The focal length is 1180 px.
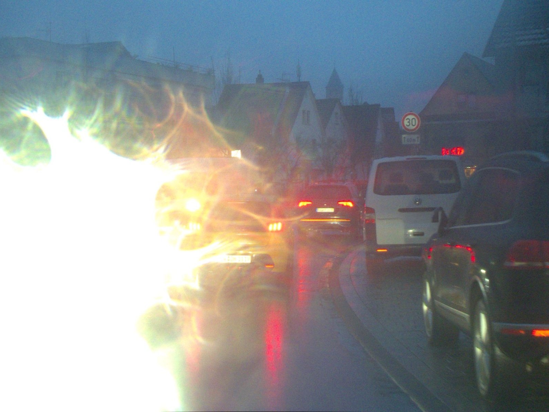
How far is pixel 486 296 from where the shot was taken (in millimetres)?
7350

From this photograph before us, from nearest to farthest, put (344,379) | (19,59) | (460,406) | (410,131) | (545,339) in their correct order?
(545,339) < (460,406) < (344,379) < (410,131) < (19,59)

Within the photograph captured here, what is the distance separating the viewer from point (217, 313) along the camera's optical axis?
17.5m

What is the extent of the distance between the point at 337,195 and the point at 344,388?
24798 mm

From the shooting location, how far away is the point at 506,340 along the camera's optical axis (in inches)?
308

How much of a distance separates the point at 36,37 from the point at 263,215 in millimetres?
52918

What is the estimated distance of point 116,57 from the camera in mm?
75233

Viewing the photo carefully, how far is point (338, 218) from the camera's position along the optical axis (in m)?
33.8

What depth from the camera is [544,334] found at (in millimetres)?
7257

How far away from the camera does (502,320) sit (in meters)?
8.09

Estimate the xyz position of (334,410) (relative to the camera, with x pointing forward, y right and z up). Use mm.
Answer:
(8238, 416, -1423)

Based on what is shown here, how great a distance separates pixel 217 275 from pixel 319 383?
8.36 meters

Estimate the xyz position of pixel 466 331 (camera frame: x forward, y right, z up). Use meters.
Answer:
(10.68, 1.74, -1.13)

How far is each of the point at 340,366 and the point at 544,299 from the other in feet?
10.7

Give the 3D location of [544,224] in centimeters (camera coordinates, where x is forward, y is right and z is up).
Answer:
(746, 171, -11)

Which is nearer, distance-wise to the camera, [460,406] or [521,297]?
[521,297]

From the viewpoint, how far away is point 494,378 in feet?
27.1

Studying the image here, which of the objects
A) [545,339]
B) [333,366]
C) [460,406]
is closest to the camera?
[545,339]

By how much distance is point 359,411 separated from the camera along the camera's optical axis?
8142 mm

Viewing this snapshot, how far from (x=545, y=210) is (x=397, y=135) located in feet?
92.9

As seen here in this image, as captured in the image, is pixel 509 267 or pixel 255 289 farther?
pixel 255 289

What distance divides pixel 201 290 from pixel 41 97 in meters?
52.6

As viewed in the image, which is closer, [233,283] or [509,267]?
[509,267]
